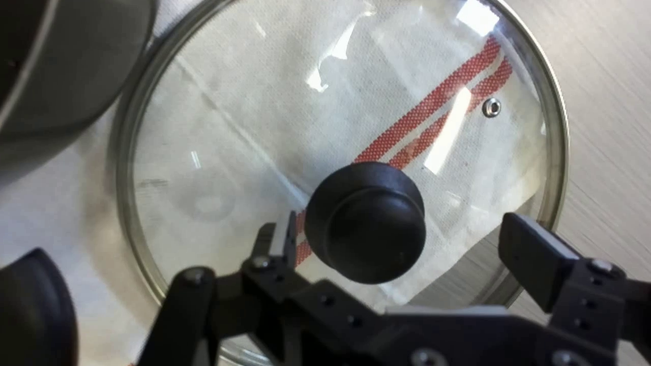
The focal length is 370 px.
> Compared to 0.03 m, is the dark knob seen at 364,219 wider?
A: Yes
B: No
A
